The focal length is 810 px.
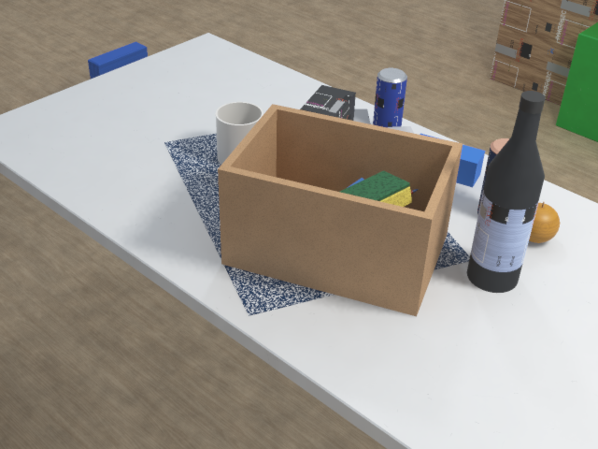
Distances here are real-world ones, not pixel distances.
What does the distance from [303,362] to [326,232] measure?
179 mm

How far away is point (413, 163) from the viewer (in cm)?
121.2

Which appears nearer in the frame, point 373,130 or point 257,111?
point 373,130

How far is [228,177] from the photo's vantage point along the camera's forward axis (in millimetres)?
1108

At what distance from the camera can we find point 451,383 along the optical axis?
1035mm

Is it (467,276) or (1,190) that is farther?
(1,190)

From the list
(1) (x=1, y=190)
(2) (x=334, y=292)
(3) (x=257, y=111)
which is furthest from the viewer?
(1) (x=1, y=190)

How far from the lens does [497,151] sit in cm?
123.6

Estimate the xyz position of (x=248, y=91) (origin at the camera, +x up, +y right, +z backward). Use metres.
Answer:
(0.272, -0.104, -1.648)

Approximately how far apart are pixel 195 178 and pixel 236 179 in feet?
0.986

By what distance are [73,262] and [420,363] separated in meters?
1.435

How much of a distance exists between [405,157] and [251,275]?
0.949 feet

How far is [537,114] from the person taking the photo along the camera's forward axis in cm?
102.6

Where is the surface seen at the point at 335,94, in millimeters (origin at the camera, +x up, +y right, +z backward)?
(212, 60, -1310)

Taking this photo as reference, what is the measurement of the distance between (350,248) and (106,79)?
2.646 ft

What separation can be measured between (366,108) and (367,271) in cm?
57.3

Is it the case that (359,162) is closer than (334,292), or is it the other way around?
(334,292)

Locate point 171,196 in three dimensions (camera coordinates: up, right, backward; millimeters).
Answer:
(46, -213, -1346)

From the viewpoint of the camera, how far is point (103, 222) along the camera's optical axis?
128.6 centimetres

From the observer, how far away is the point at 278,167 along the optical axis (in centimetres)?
130.8

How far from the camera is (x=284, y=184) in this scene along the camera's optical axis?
1.081 metres

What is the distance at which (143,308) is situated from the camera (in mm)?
2116

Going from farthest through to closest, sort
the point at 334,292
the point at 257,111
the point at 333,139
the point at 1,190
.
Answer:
the point at 1,190 → the point at 257,111 → the point at 333,139 → the point at 334,292
